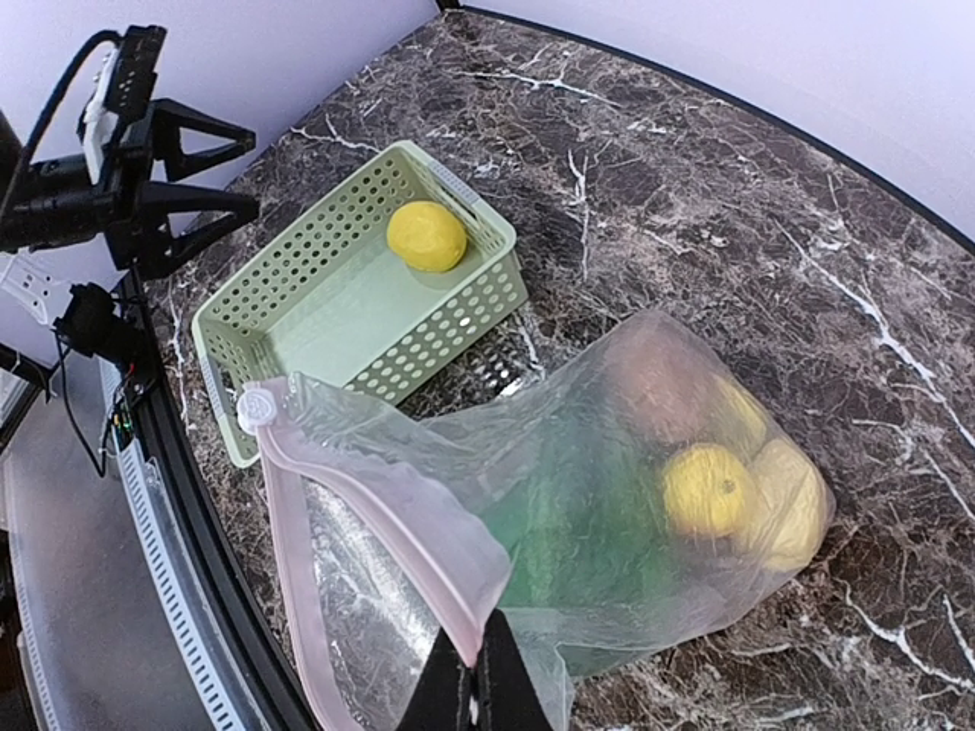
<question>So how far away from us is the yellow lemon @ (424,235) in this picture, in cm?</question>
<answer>46.7</answer>
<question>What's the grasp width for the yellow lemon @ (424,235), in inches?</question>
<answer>2.9</answer>
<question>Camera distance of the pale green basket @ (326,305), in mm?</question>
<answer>541</answer>
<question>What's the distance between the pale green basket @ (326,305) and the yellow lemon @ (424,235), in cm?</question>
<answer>14.5</answer>
